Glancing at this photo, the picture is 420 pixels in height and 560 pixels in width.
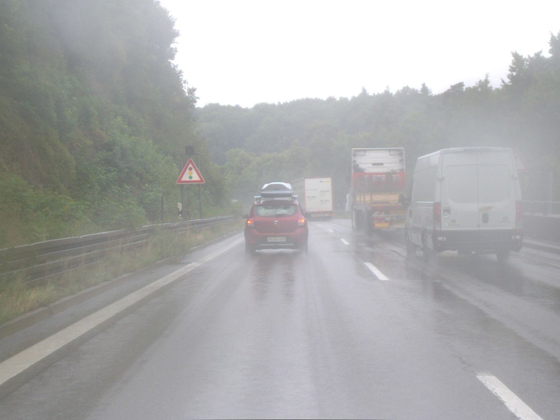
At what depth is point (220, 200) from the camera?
49.3 meters

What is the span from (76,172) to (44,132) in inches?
79.4

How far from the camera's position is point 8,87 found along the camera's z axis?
43.2 m

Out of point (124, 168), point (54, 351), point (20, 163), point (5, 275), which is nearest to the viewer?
point (54, 351)

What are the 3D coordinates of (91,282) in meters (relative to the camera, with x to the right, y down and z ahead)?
(-2.89, 1.11, 18.39)

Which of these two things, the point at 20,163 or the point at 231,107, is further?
the point at 231,107

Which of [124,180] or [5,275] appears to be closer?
[5,275]

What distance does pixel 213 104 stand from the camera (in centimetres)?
4917

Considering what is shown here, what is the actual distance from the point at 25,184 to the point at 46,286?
1911cm

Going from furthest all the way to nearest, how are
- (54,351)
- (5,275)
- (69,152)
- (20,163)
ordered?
1. (69,152)
2. (20,163)
3. (5,275)
4. (54,351)

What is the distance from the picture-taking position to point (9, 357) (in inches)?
438

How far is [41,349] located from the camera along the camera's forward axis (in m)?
11.8

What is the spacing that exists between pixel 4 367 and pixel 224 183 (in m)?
38.9

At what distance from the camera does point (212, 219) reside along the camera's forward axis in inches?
1940

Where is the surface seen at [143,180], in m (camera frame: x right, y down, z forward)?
(-5.59, -1.21, 49.18)

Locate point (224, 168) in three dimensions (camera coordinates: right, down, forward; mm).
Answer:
(-2292, -1694, 49230)

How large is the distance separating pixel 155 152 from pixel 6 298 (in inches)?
1357

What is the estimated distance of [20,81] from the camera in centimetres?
4435

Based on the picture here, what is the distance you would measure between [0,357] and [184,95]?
3842cm

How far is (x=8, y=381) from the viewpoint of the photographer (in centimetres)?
983

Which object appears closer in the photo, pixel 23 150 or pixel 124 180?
pixel 23 150

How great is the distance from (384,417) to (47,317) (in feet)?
22.8

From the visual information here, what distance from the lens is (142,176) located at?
49.2 m
